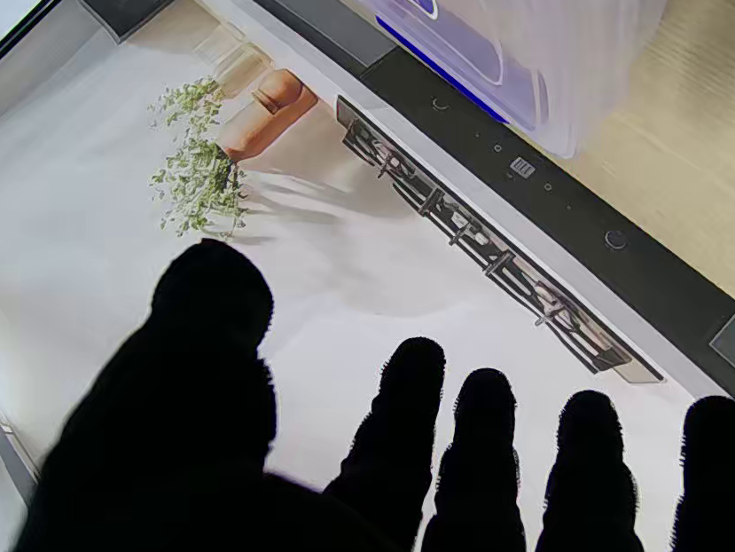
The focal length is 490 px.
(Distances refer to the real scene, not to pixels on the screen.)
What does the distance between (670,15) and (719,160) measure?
3.67 inches

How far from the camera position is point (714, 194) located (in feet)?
0.891

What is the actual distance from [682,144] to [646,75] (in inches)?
1.96

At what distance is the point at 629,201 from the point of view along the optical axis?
1.242 feet

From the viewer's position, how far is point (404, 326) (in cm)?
48.0

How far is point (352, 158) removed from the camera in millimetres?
545

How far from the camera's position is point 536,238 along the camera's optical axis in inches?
17.50

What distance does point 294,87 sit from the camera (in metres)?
0.608

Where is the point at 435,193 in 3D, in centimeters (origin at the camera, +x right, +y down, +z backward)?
(7.2, -8.6, -49.6)

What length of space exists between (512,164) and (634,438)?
283 millimetres

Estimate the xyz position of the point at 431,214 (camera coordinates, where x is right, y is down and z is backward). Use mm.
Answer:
(67, -64, -494)

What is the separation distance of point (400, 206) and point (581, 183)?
18.2cm

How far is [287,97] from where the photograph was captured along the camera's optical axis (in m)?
0.607

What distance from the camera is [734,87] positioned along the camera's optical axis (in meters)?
0.192

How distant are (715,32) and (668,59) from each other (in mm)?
36

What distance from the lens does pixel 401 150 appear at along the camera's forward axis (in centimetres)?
51.8

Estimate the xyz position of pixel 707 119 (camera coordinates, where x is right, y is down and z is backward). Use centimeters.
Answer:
(17.2, -7.9, -22.4)

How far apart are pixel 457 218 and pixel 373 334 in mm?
143
